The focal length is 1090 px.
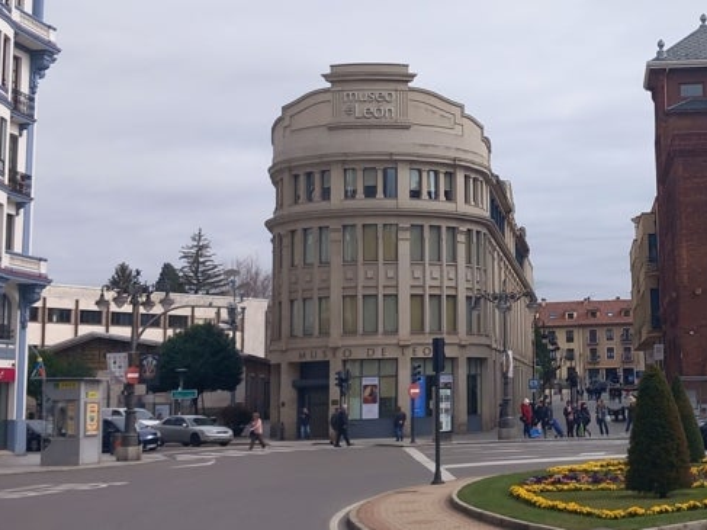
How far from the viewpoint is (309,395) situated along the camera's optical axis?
57646 millimetres

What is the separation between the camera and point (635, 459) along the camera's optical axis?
56.6 ft

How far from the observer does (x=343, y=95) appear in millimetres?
57373

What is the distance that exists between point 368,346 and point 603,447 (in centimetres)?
2001

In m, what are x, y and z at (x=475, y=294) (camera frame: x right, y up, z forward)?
(6.58, -1.57, 59.06)

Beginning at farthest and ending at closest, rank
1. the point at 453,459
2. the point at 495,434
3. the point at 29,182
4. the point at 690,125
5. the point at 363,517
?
1. the point at 690,125
2. the point at 495,434
3. the point at 29,182
4. the point at 453,459
5. the point at 363,517

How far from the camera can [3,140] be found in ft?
137

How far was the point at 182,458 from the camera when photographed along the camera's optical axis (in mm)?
39222

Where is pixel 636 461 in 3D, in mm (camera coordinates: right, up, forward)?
(4450, -3081, 17208)

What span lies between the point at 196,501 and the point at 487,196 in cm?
4298

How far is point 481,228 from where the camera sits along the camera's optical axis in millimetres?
60252

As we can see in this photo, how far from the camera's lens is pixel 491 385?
199ft

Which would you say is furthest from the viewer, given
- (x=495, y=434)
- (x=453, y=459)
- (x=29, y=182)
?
(x=495, y=434)

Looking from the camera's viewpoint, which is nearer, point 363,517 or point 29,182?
point 363,517

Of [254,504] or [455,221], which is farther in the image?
[455,221]

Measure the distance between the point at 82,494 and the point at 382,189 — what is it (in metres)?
35.3

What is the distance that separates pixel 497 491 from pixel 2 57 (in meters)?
29.3

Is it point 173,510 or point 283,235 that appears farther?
point 283,235

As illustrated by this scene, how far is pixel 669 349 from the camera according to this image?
208ft

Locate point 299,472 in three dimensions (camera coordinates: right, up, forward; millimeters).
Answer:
(-1430, -5527, 29103)

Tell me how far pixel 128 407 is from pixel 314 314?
68.5 ft

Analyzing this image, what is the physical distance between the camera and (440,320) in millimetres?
56834

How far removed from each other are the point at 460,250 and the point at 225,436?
1645 cm
